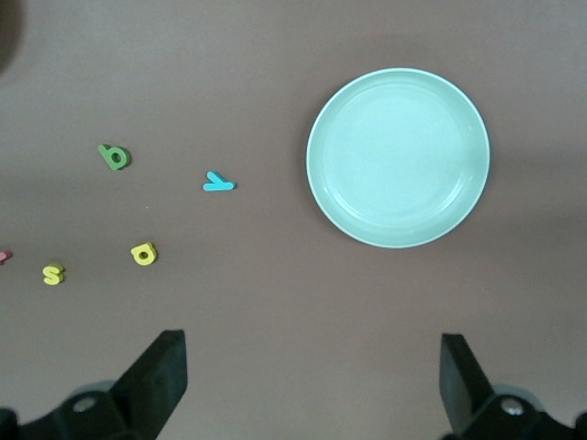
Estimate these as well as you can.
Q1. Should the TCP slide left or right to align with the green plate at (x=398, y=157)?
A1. right

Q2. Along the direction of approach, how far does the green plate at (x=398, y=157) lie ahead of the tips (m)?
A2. approx. 0.333m

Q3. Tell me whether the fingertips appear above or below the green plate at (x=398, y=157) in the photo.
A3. below

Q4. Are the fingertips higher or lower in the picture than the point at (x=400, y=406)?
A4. higher

